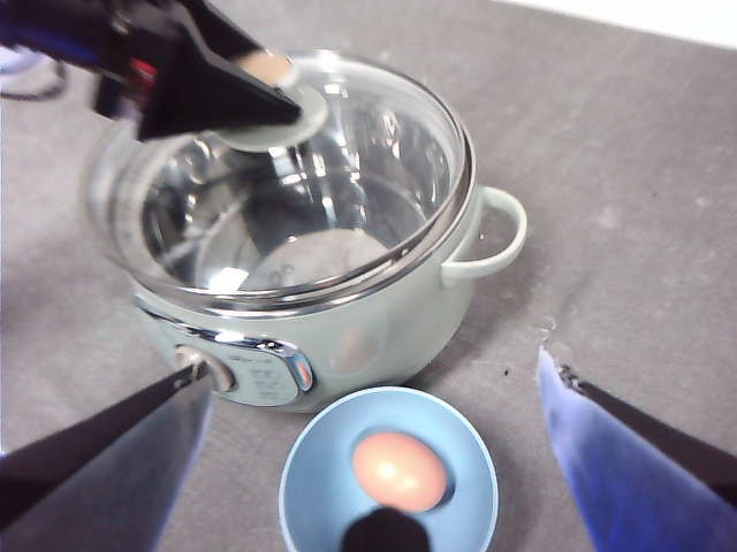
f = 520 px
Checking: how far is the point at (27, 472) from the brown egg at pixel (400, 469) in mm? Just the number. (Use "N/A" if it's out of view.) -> 274
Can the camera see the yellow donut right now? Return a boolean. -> False
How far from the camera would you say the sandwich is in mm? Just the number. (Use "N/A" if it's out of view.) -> N/A
